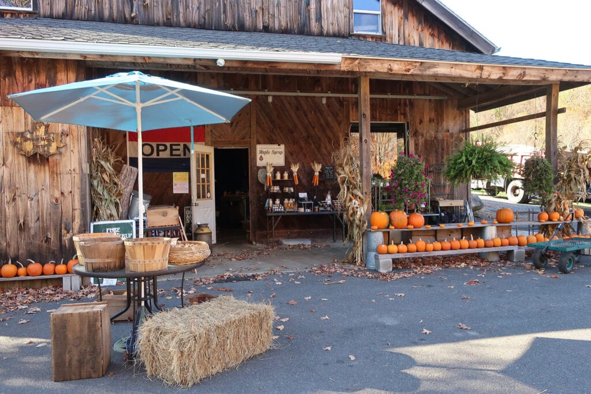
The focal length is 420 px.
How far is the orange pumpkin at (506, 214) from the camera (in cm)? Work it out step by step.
Edge pixels: (495, 215), (514, 215)
Physical size ≈ 33.8 cm
Size in the image = 514 - 495 = 19 px
Depth = focal length * physical size / size in the image = 420 * 33.8 / 19 = 747.2 cm
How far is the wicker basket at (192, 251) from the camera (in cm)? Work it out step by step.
Edge pixels: (168, 253), (210, 253)
Physical size ≈ 36.6 cm
Size in the image = 210 - 168 = 42 px
Depth = focal length * physical size / size in the image = 420 * 36.6 / 42 = 366.0 cm
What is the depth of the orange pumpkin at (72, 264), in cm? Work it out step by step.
Edge pixels: (76, 254), (68, 272)
Physical size ≈ 27.7 cm
Size in the image = sqrt((76 - 68)^2 + (272 - 254)^2) = 20 px
Depth = focal length * physical size / size in the image = 420 * 27.7 / 20 = 581.7 cm
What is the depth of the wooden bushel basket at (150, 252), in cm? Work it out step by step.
Edge pixels: (125, 254), (169, 254)
Physical size ≈ 34.9 cm
Size in the image = 169 - 125 = 44 px
Depth = focal length * physical size / size in the image = 420 * 34.9 / 44 = 333.1 cm
